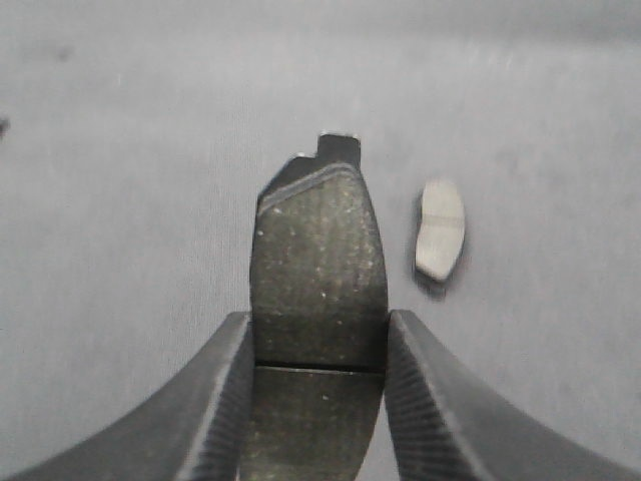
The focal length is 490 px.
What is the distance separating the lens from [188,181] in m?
0.449

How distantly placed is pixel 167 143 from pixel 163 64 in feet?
0.487

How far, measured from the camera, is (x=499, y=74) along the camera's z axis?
1.752ft

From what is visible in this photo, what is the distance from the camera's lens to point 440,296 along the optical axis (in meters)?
0.357

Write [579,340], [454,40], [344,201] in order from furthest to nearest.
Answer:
[454,40] → [579,340] → [344,201]

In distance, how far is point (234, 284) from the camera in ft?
1.223

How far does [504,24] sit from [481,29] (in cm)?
3.1

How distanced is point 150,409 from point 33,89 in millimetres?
596

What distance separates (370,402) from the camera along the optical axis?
0.129 meters

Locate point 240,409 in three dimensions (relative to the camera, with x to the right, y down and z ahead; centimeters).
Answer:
(-1.6, 3.7, 9.9)

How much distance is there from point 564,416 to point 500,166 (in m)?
0.218

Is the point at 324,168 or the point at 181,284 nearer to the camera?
the point at 324,168

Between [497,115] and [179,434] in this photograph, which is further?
[497,115]

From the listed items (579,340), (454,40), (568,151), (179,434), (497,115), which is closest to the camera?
(179,434)

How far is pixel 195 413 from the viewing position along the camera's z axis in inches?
2.90

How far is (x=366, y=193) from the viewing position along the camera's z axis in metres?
0.125

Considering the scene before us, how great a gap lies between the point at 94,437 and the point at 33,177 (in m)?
0.466

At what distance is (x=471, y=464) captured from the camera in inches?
2.68

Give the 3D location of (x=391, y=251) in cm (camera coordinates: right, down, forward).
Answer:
(5.6, 2.0, 38.7)

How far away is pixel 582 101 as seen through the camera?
1.623 feet

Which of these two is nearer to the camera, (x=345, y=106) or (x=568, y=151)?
(x=568, y=151)

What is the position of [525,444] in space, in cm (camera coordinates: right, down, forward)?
(2.8, 3.0, 6.9)

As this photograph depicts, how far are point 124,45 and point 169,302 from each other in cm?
39.4
